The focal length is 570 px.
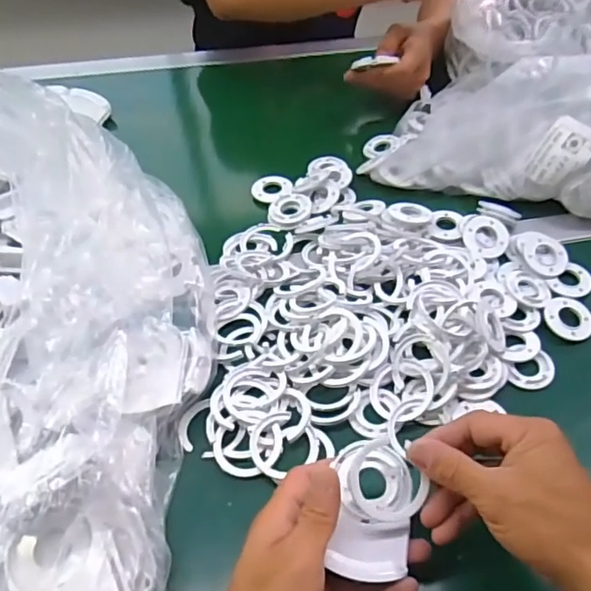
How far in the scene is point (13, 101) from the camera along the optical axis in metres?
0.589

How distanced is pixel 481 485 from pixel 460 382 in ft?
0.455

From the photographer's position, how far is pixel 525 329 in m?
0.472

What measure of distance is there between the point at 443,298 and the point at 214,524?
256mm

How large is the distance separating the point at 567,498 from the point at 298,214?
0.392 metres

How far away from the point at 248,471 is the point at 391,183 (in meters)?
0.355

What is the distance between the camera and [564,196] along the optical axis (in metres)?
0.566

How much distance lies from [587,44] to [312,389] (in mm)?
547

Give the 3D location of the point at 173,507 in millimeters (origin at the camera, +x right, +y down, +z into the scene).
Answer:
(-86, 152, 407)

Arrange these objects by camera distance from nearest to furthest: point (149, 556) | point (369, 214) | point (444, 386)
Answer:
point (149, 556), point (444, 386), point (369, 214)

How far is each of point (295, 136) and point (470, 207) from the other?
1.566 feet

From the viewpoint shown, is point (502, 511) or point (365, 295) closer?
point (502, 511)

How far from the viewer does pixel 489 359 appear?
0.447 metres

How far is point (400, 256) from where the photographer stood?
0.511 m

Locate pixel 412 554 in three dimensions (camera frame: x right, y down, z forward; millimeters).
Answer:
(73, 161, 336)

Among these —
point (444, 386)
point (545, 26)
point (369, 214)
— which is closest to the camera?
point (444, 386)

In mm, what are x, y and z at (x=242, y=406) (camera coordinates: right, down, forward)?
(-40, 86, 438)

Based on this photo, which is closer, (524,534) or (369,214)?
(524,534)

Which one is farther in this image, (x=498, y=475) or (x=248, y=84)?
(x=248, y=84)

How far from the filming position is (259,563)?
296 mm

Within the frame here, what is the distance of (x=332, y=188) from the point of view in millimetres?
610

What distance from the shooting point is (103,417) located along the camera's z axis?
36.0cm

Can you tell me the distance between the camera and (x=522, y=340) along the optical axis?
1.539 ft
